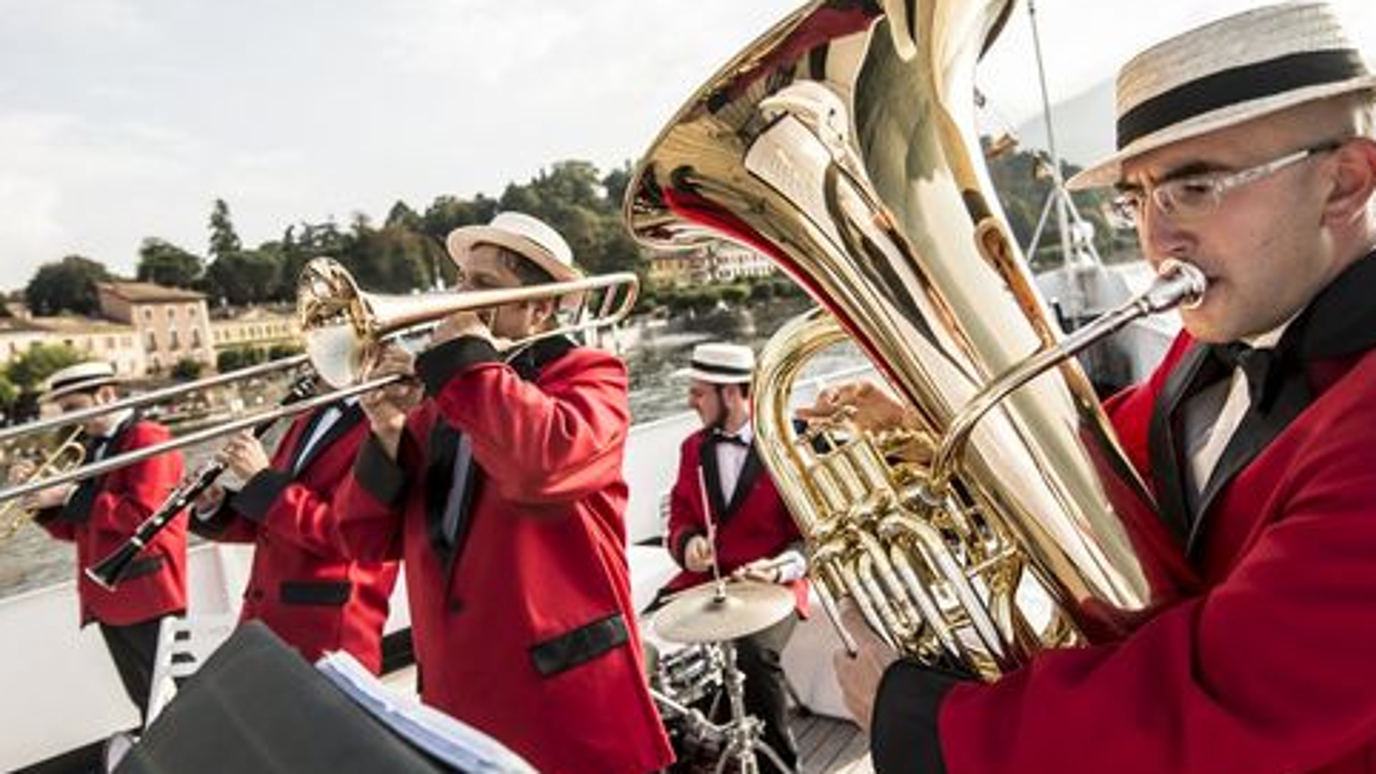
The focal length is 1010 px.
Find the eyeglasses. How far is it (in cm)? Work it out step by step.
Location: (1203, 187)
Edges: (1111, 212), (1343, 144)
Apparent size = sqrt((1343 - 1111)^2 + (212 - 144)^2) = 242 px
Real size ≈ 19.7 cm
Depth = focal length * real size / apparent size = 1010 * 19.7 / 242 = 82.2 cm
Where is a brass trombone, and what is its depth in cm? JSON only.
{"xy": [326, 355], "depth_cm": 144.7}
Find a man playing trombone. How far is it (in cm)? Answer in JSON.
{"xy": [515, 529], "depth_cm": 142.9}
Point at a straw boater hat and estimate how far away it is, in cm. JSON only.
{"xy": [1240, 78], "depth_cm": 79.5}
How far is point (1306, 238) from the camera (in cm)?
79.2
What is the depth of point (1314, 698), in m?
0.674
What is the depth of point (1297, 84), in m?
0.786
